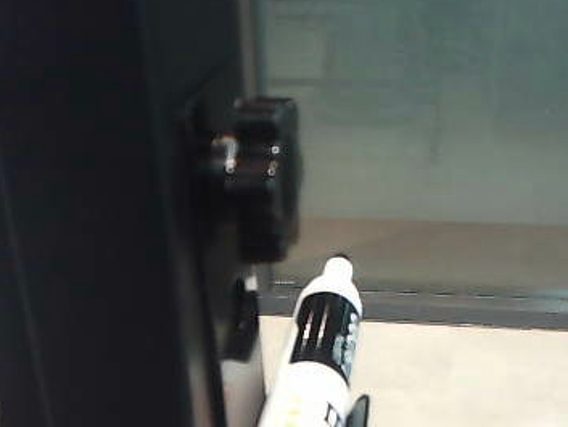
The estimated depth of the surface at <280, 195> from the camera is 0.09 m.
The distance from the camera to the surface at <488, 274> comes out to 1.80 m.
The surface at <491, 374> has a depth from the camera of 1.62 m.
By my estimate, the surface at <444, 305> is 1.80 m from the camera.
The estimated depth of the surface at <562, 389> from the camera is 1.56 m.
